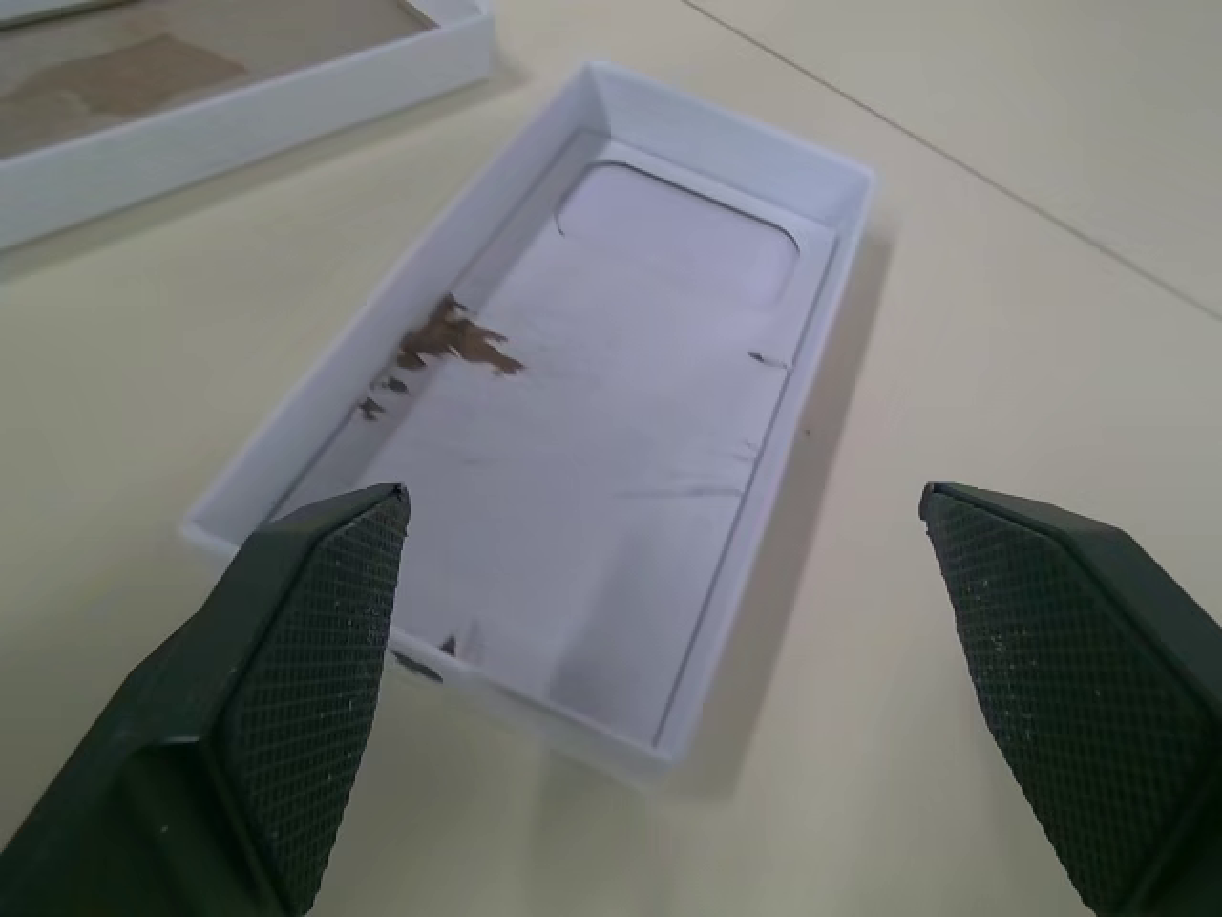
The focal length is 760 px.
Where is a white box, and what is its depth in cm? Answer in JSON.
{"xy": [655, 247], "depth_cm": 23.3}
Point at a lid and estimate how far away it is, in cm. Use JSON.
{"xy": [210, 749], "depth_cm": 5.6}
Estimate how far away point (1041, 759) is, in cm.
7.6
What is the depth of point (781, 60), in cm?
31.7
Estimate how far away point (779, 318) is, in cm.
22.3
